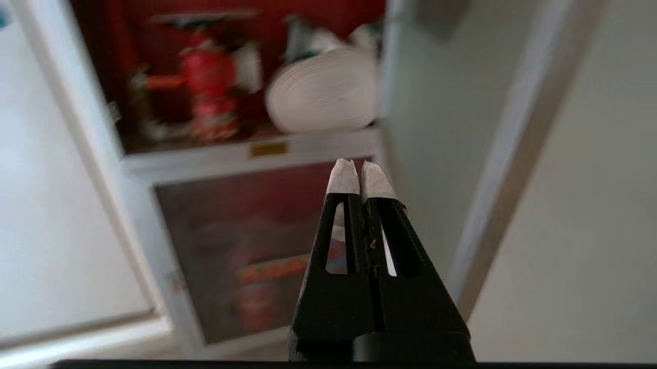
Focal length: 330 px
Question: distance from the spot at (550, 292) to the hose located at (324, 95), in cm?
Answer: 59.6 cm

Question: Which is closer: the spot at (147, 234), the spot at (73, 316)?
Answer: The spot at (147, 234)

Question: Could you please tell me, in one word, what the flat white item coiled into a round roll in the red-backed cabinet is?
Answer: Hose

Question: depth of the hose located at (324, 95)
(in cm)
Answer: 79.7 cm

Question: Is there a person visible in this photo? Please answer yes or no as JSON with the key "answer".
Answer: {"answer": "no"}

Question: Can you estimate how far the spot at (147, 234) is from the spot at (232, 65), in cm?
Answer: 46.8 cm

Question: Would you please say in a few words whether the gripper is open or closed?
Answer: The gripper is closed.

